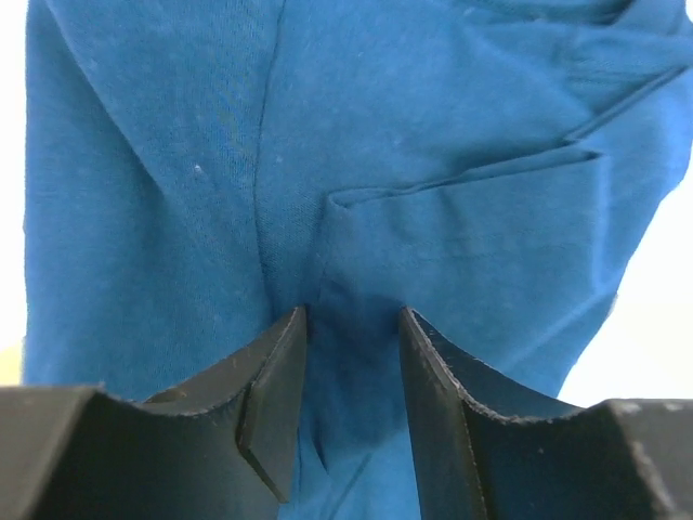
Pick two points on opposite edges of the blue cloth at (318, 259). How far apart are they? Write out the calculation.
True size ≈ 19.1 cm
Edges: (26, 259), (628, 259)
Apparent size = 628 − 26 = 602 px
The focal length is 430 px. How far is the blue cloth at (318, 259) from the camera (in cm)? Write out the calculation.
Depth = focal length × true size ÷ apparent size = 430 × 19.1 ÷ 602 = 13.6 cm
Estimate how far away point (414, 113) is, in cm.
14.3
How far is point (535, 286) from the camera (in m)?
0.146
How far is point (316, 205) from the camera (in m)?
0.144
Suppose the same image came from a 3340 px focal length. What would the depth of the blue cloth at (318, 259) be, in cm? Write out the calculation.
Depth = focal length × true size ÷ apparent size = 3340 × 19.1 ÷ 602 = 106.0 cm
